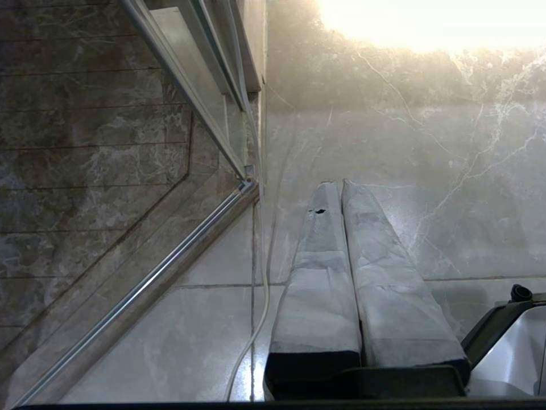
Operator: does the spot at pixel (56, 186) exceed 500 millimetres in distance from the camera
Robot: yes
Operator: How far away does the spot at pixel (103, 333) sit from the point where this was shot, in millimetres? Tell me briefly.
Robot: Looking through the camera, the spot at pixel (103, 333) is about 599 millimetres away.
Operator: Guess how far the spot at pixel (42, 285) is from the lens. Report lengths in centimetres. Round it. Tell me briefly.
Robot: Seen from the camera, the spot at pixel (42, 285) lies at a depth of 65 centimetres.
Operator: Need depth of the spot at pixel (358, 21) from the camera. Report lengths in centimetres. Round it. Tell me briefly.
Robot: The estimated depth of the spot at pixel (358, 21) from the camera is 73 centimetres.
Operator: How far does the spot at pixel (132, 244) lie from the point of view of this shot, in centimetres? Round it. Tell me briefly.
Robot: The distance between the lens and the spot at pixel (132, 244) is 64 centimetres.
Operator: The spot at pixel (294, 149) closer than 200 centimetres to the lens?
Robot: yes
